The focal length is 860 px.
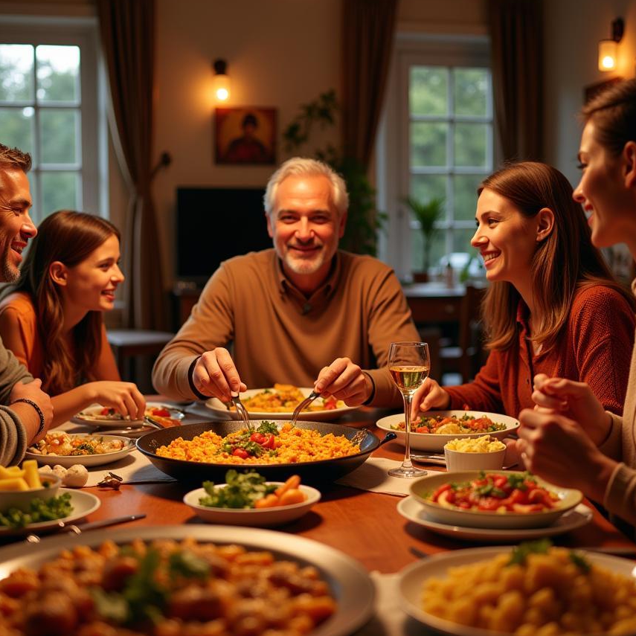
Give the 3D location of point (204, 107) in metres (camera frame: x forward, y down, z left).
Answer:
(6.46, -1.58, 0.85)

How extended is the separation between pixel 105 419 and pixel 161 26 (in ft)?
16.0

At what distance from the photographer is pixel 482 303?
8.08ft

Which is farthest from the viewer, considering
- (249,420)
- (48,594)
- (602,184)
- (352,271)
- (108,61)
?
(108,61)

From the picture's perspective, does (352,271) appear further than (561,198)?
Yes

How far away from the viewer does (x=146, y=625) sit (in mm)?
826

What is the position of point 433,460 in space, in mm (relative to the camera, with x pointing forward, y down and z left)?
(1775, 295, -239)

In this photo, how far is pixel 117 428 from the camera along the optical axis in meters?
2.08

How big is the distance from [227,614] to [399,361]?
0.90 m

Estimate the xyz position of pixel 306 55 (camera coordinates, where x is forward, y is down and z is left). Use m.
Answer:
(6.57, -2.00, 0.09)

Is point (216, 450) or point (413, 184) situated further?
point (413, 184)

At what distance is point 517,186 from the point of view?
7.24 ft

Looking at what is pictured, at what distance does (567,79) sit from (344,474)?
5.72m

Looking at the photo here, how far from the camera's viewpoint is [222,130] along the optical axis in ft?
21.2

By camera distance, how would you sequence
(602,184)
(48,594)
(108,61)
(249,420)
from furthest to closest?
(108,61)
(249,420)
(602,184)
(48,594)

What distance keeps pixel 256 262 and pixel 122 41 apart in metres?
3.80

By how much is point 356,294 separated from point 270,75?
4.02 m

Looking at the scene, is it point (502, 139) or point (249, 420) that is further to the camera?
point (502, 139)

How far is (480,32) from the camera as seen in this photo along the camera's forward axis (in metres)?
6.87

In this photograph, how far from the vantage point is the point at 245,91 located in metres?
6.50

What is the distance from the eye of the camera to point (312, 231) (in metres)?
2.89

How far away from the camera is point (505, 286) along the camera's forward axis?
7.65ft

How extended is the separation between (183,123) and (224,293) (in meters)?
3.80
